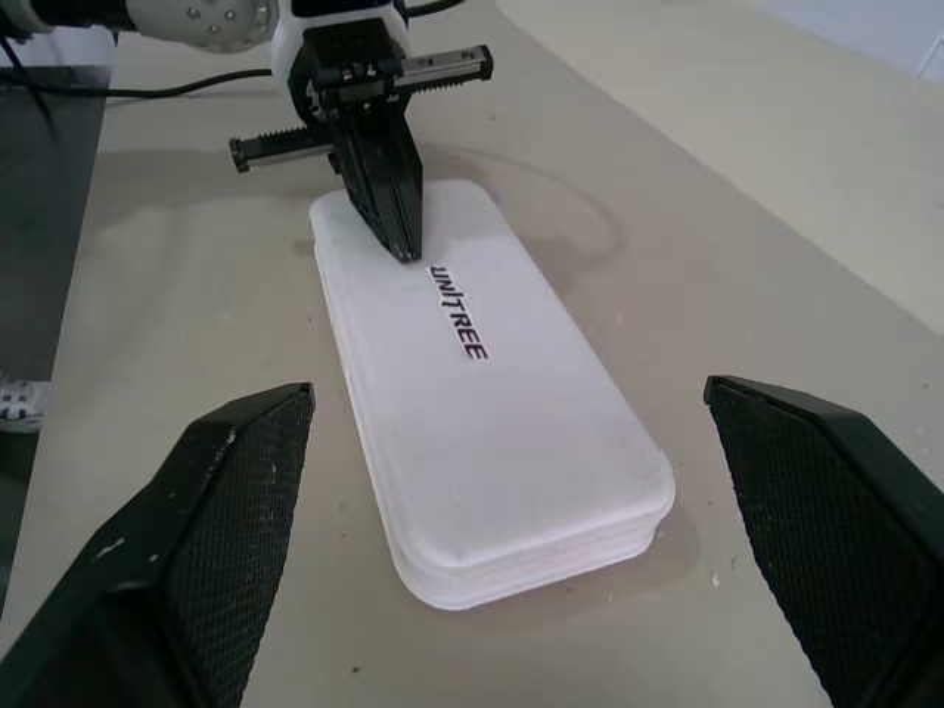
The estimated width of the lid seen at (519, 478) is 3.5 inches.
